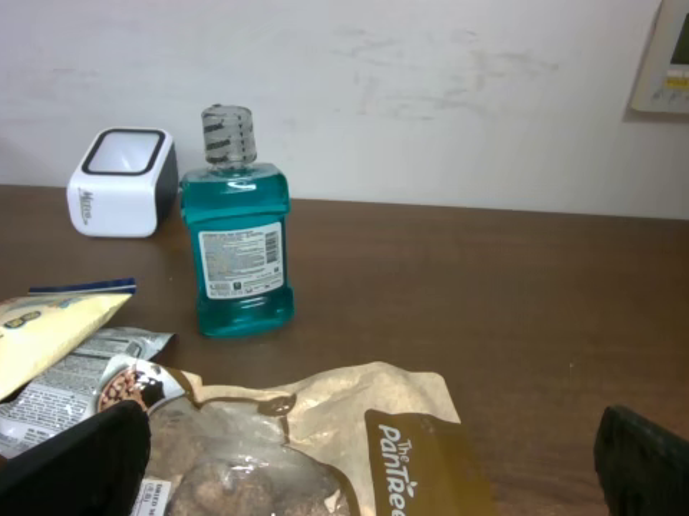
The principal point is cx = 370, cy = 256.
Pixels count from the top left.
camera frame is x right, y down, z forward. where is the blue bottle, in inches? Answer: (-3.6, -1.4, 12.5)
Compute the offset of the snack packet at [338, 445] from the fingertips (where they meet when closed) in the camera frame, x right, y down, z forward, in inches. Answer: (-0.7, 2.6, 6.0)
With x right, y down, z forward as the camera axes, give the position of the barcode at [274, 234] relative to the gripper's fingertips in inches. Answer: (-2.8, -2.0, 9.8)
